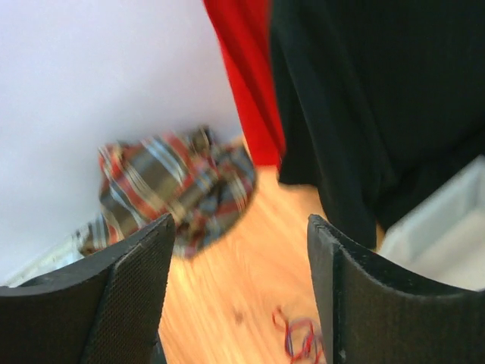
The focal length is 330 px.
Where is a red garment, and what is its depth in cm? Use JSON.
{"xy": [238, 17], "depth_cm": 31.2}
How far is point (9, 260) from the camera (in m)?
0.672
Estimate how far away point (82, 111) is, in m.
0.584
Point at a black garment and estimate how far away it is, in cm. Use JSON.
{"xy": [423, 83], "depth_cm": 29.6}
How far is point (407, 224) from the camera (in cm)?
35.4
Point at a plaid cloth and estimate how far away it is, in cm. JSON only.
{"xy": [183, 176], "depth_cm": 52.9}
